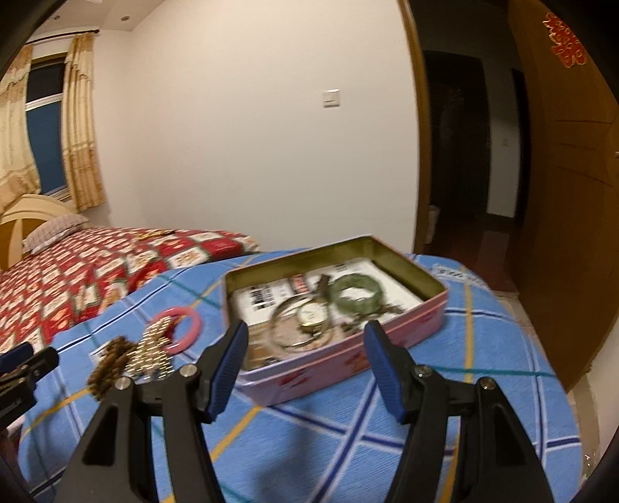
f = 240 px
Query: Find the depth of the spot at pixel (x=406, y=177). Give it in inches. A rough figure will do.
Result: 42 in
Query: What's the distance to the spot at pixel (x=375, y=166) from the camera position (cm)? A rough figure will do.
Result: 111 cm
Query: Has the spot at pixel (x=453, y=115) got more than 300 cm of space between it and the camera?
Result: No
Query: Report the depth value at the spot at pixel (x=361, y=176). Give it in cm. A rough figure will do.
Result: 116 cm
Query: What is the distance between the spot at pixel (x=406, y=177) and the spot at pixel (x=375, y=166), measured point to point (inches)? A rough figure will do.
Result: 7 in
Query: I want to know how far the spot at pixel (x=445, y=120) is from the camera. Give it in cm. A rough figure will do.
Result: 189 cm
